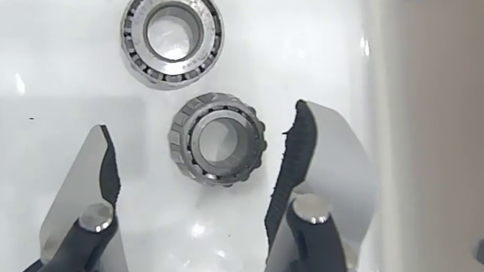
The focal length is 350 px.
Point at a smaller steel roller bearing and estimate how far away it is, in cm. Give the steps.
Position in the image: (216, 139)
Edges: (171, 126), (263, 151)
Apparent size = √((263 − 171)² + (151 − 126)²) = 95 px
Physical size ≈ 3.8 cm
Distance from the camera = focal length × physical size ÷ apparent size = 350 × 3.8 ÷ 95 = 14.0 cm
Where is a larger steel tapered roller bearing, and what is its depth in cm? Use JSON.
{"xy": [171, 32], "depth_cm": 13.7}
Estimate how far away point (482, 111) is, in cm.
11.3
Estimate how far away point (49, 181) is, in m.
0.142
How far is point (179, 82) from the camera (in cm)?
13.3
